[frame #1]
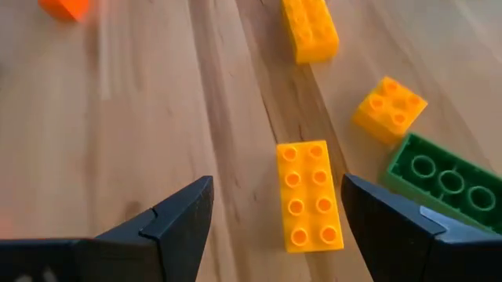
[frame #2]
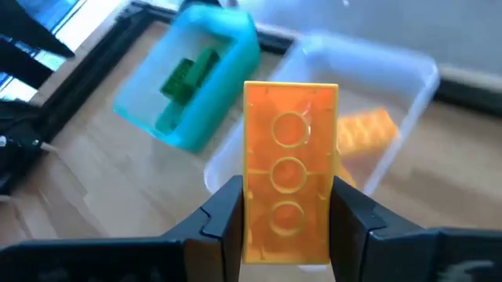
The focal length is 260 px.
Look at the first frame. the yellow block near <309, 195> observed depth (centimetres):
14.6
